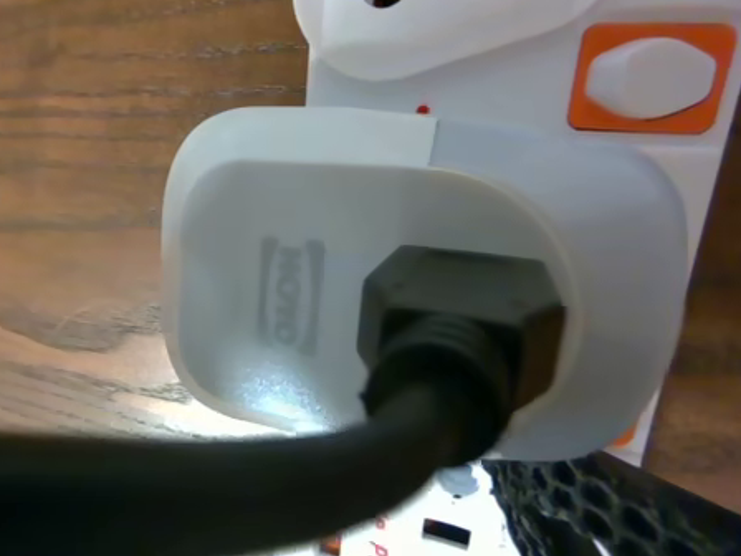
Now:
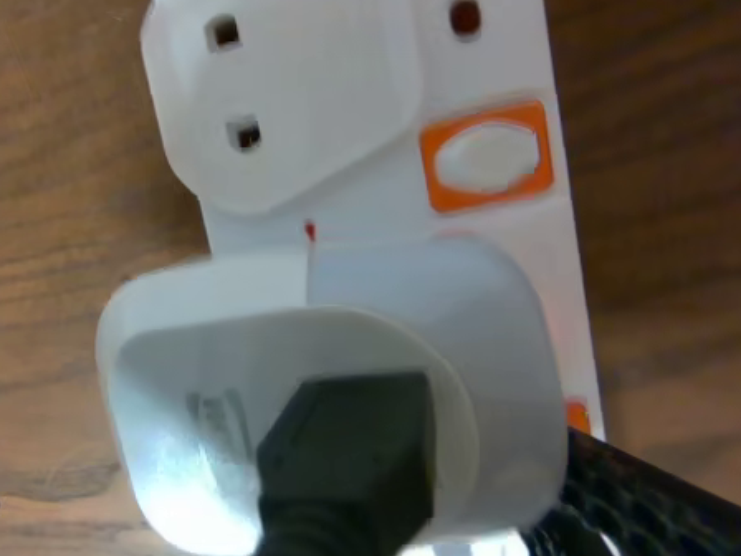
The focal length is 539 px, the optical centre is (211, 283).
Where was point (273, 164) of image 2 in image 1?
[407, 29]
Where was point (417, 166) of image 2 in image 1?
[569, 67]
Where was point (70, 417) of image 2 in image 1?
[97, 270]
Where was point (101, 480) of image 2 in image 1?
[111, 339]
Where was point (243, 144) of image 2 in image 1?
[379, 3]
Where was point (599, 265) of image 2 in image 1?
[707, 241]
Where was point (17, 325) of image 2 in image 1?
[66, 164]
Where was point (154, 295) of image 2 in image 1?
[254, 128]
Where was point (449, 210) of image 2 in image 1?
[583, 128]
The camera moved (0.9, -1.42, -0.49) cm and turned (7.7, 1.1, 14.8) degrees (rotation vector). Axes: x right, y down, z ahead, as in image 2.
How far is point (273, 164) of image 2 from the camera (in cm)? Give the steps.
Same point in image 1: (407, 29)
Lens distortion: small
Corrected for the turn = (407, 29) rotated by (-7.7, -1.1, -14.8) degrees = (327, 76)
Parallax in y = 76 - 164 = -88 px
Pixels from centre = 76 - 283 = -207 px
Depth = (focal length * move down - pixels from centre * move ahead) / parallax = (539 * (-1.42) - (-207) * (-0.49)) / (-88) = (-765.38 - 101.43) / (-88) = -866.81 / (-88) = 9.9 cm
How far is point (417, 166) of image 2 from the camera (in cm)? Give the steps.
Same point in image 1: (569, 67)
Lens distortion: small
Corrected for the turn = (569, 67) rotated by (-7.7, -1.1, -14.8) degrees = (483, 72)
Parallax in y = 72 - 166 = -94 px
Pixels from centre = 72 - 283 = -211 px
Depth = (focal length * move down - pixels from centre * move ahead) / parallax = (539 * (-1.42) - (-211) * (-0.49)) / (-94) = (-765.38 - 103.39) / (-94) = -868.77 / (-94) = 9.2 cm
